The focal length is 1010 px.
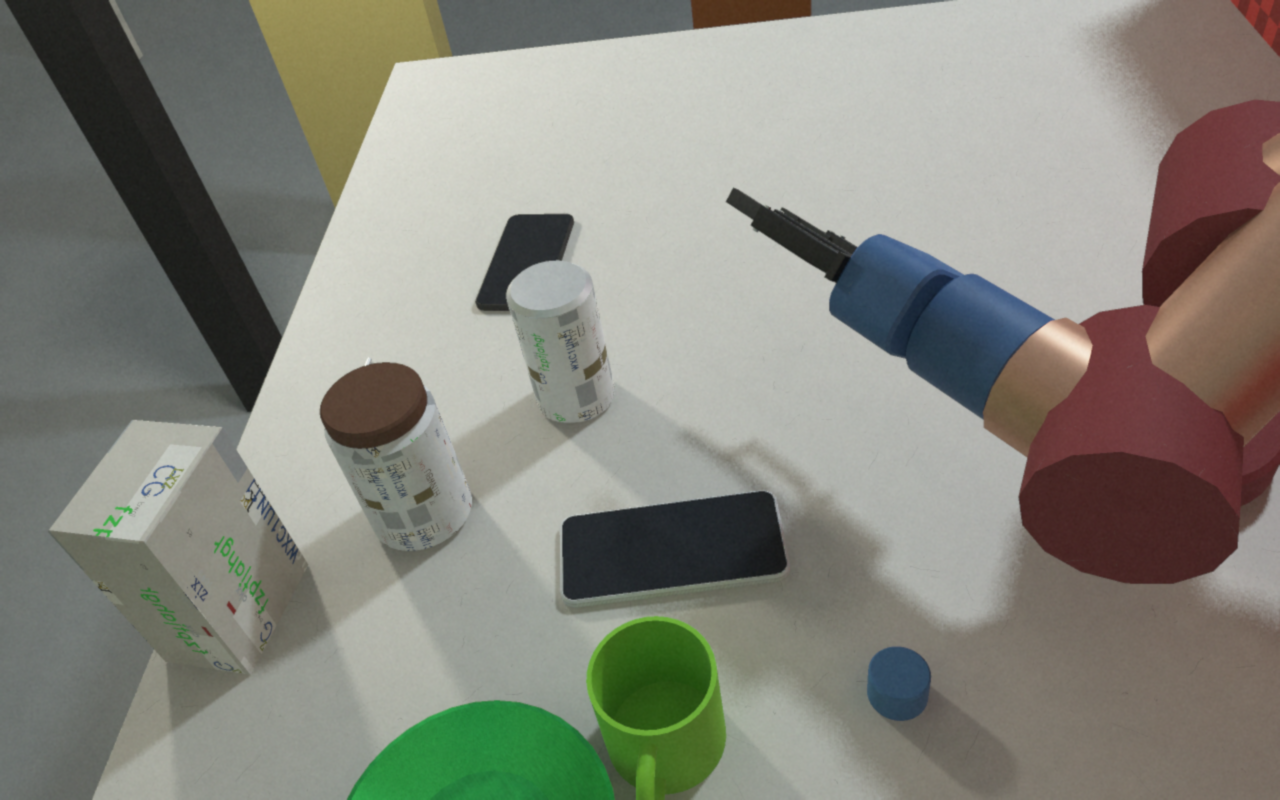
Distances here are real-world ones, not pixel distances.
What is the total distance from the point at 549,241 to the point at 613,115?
24.8cm

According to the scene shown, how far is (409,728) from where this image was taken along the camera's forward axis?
0.62 metres

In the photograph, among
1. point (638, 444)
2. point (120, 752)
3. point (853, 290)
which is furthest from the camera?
point (638, 444)

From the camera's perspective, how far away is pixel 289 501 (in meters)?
0.80

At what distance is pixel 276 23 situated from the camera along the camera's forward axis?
208.9 cm

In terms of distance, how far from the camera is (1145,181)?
94.7cm

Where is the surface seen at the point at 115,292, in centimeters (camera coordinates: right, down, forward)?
(-133.0, -27.3, 255.6)

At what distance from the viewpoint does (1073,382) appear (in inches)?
21.28

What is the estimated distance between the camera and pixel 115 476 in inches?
24.73

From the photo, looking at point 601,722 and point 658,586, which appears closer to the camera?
point 601,722

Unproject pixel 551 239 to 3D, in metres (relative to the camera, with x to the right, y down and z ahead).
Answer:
(-0.087, -0.158, 0.992)

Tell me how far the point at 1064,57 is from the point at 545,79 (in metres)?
0.60

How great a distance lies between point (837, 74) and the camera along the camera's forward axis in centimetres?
115.9

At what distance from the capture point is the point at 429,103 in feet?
4.06

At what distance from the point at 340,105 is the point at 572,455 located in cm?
169.3

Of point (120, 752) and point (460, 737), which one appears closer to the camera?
point (460, 737)

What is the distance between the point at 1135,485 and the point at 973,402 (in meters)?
0.11
